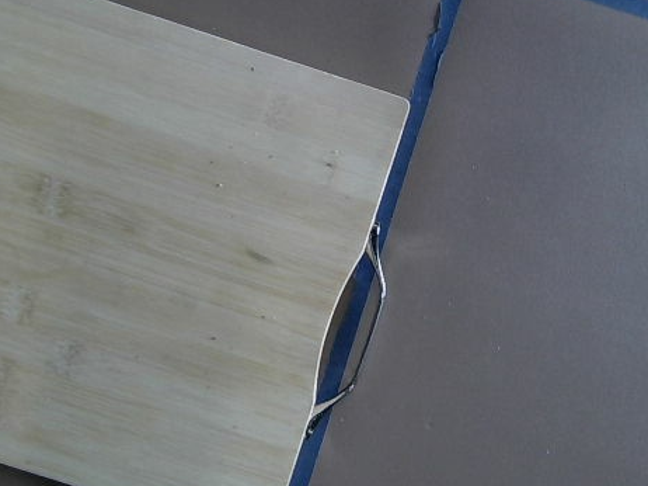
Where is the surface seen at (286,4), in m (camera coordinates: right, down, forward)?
(-0.020, -0.125, 0.339)

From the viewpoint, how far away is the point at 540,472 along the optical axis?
35.2 centimetres

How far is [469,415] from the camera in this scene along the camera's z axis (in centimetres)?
35.1

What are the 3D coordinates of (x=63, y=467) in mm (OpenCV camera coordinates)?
(-135, 117, 343)

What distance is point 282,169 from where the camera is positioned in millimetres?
332

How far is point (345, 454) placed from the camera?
0.351 m

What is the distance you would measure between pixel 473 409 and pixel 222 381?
0.135 meters

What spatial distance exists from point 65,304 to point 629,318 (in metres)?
0.298

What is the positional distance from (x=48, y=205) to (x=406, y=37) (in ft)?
0.673

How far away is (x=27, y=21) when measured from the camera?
13.01 inches

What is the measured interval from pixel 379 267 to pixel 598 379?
13.4 centimetres

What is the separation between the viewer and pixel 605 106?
0.341 metres

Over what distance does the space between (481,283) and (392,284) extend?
48 millimetres

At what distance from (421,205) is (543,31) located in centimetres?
11.3

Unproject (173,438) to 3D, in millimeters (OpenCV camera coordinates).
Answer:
(-78, 102, 341)

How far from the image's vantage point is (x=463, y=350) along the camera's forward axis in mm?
349

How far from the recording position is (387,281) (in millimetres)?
347

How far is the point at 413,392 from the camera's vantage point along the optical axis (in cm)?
35.0
